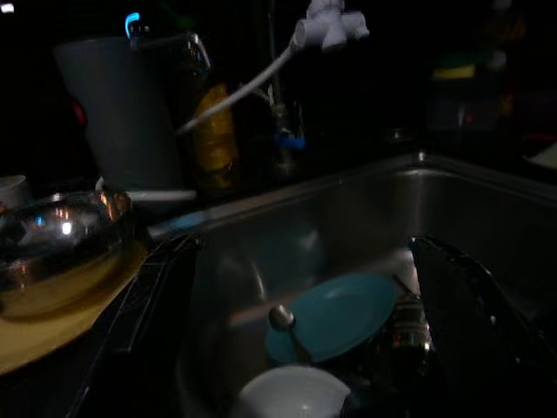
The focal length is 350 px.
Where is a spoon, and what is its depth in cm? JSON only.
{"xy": [281, 317], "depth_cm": 57.5}
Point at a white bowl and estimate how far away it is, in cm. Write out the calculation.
Location: (289, 391)
Edge pixels: (240, 391), (349, 391)
Apparent size = 349 − 240 = 109 px
True size ≈ 12.6 cm
Depth = focal length × true size ÷ apparent size = 350 × 12.6 ÷ 109 = 40.5 cm
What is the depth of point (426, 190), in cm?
62.6
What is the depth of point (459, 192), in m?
0.58
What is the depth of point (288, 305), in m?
0.60
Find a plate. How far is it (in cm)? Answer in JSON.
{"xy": [345, 309], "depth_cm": 54.2}
